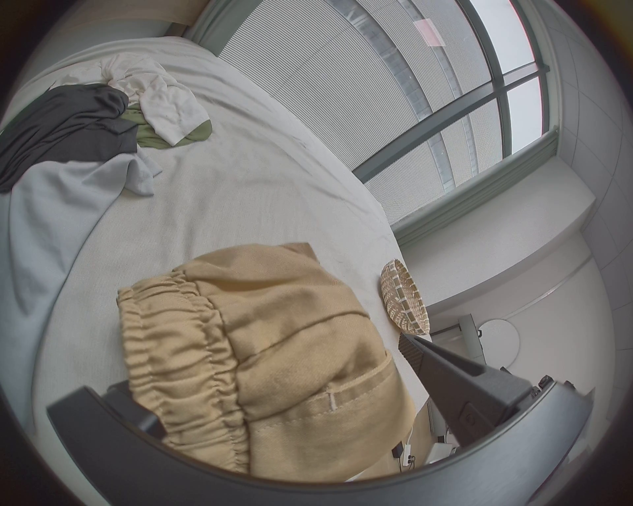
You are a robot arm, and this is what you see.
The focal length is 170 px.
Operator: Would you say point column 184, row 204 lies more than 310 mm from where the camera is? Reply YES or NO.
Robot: NO
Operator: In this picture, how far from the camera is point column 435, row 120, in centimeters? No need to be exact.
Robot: 92 cm
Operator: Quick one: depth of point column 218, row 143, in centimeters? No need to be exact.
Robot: 28 cm
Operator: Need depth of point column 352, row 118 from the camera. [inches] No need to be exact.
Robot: 39 in
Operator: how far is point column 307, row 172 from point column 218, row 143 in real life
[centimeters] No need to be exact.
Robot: 29 cm
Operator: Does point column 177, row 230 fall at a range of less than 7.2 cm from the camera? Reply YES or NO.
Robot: NO
